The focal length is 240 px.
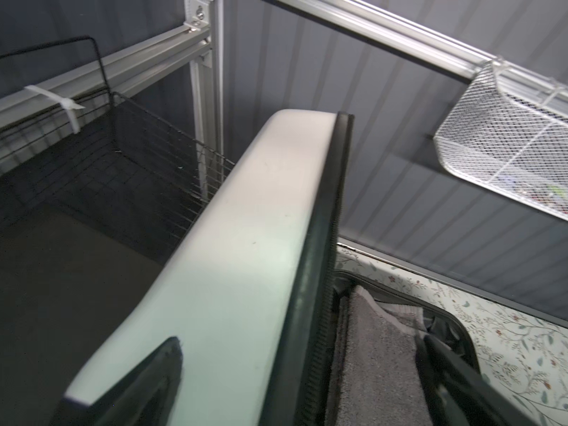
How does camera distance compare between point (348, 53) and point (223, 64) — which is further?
point (223, 64)

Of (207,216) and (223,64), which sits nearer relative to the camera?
(207,216)

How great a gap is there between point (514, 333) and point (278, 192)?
2.644 ft

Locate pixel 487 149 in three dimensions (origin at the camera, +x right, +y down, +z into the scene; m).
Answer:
(0.276, -0.080, 0.305)

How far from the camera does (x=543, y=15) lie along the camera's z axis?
11.28 inches

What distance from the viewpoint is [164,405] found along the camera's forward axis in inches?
3.39

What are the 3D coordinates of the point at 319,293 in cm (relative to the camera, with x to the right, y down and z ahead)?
(1.8, 3.8, 12.0)

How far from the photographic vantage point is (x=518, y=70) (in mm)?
320

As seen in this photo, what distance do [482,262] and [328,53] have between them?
0.624 metres

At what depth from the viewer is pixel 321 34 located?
0.373m

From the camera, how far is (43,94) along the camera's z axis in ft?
0.705

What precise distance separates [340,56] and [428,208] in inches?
14.53

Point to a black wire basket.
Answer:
[106, 165]

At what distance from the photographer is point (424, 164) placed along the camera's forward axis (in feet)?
1.542

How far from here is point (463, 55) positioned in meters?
0.327

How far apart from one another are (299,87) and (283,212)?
14.00 inches

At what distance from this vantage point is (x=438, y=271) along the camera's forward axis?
67.6 cm

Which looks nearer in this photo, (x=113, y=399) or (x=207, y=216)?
(x=113, y=399)
